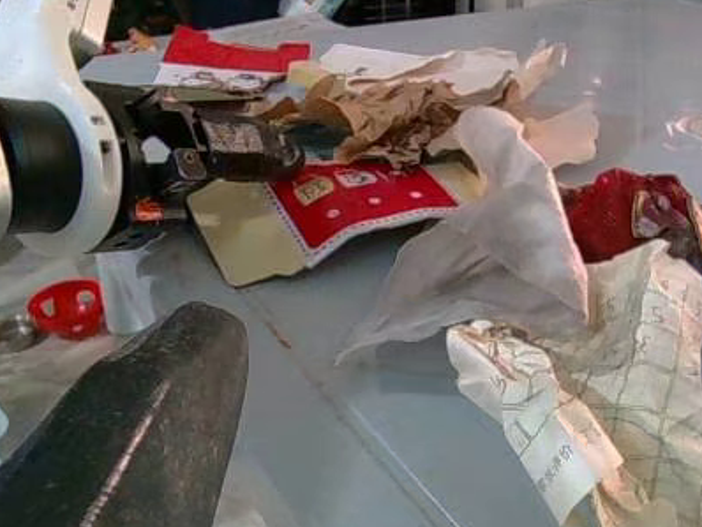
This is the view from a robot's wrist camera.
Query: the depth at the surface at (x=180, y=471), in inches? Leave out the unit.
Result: 3.0
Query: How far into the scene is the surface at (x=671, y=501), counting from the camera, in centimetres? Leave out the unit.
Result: 16.4
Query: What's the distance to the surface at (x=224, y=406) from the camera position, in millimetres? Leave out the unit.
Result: 92
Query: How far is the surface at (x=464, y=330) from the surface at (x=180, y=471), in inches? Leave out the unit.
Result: 5.4
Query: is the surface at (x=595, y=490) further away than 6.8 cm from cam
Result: Yes
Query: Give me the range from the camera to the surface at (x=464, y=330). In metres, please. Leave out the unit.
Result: 0.204
